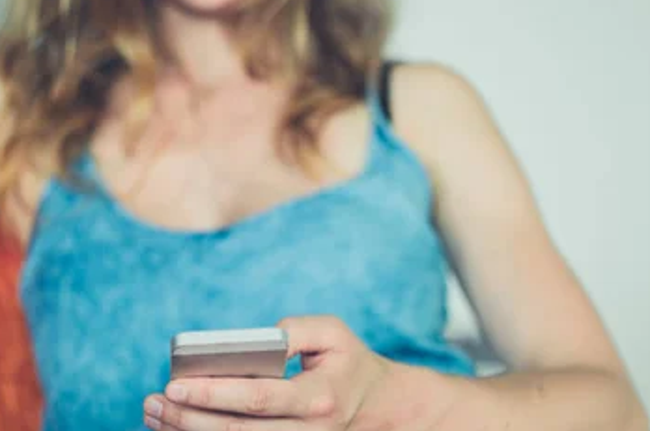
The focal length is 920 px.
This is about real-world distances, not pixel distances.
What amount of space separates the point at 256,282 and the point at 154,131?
266 mm

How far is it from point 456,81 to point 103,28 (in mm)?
417

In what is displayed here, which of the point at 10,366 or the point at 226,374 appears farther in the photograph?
the point at 10,366

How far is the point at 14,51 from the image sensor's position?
3.59 ft

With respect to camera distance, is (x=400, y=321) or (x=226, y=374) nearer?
(x=226, y=374)

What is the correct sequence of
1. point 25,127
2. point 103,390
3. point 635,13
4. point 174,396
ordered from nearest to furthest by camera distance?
point 174,396, point 103,390, point 25,127, point 635,13

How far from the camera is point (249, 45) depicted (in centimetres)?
107

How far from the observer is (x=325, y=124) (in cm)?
99

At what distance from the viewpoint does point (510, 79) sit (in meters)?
1.42

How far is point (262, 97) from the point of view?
1.04m

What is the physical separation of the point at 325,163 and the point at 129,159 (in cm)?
22

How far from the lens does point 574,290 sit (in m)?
0.91

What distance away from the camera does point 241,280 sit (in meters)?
0.85

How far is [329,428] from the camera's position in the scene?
0.61 meters

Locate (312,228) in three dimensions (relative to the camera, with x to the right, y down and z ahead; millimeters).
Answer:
(-12, 13, 876)

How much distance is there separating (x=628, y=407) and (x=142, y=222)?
1.60ft

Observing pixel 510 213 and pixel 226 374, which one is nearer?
pixel 226 374

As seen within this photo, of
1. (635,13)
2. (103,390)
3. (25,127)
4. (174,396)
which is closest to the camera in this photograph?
(174,396)

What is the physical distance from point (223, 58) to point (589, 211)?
61 centimetres

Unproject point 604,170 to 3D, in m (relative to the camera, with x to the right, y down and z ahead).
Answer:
(0.40, -0.06, 1.36)

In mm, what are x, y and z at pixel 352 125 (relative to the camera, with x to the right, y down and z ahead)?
(28, -94, 983)

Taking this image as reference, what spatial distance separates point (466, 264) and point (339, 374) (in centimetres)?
37

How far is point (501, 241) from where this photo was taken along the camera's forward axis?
0.93m
